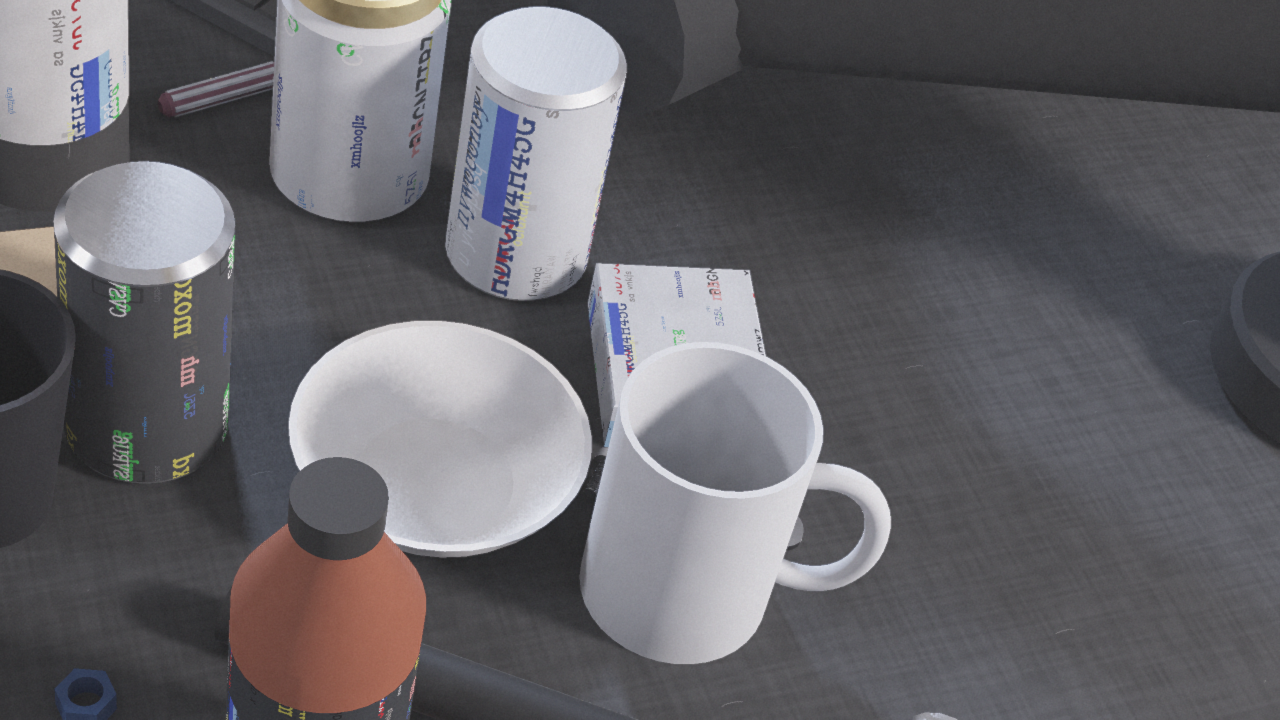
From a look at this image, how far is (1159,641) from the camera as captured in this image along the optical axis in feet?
2.92

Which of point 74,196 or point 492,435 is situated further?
point 492,435

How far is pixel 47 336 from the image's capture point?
31.67 inches

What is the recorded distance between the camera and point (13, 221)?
0.94 meters

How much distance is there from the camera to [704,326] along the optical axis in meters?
0.93

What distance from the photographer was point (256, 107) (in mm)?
1022

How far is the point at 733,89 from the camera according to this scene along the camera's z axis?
1091mm

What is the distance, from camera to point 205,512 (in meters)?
0.85

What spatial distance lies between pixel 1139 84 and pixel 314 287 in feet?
1.21

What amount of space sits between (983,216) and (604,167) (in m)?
0.23

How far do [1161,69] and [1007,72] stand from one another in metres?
0.07

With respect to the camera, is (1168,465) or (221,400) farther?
(1168,465)

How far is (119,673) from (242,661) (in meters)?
0.14

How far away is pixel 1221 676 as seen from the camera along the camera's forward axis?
0.88m

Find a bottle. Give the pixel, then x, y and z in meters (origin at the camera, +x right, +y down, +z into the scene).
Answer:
(326, 608), at (-0.097, 0.077, 0.653)

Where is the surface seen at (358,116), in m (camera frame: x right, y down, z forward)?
(-0.123, -0.106, 0.925)

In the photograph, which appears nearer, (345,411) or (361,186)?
(345,411)

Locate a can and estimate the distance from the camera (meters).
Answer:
[533,152], 0.892 meters

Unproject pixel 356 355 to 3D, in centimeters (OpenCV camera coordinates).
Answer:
(-11.8, -0.2, 88.4)
